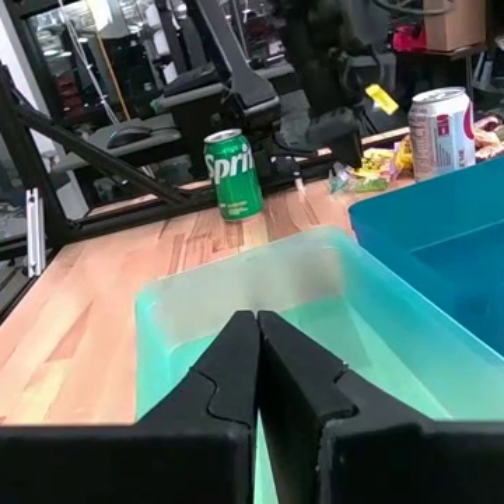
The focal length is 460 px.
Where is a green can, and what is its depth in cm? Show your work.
Location: (228, 151)
Edge pixels: (222, 132), (243, 218)
Size in the image = sqrt((243 - 222)**2 + (218 - 132)**2) = 89 px
True size ~ 12.2 cm
Depth = focal length * true size / size in the image = 460 * 12.2 / 89 = 63.1 cm
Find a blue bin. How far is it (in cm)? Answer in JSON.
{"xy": [455, 230], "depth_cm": 45.4}
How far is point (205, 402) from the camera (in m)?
0.06
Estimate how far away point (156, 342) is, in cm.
37.8
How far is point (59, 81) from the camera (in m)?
3.63
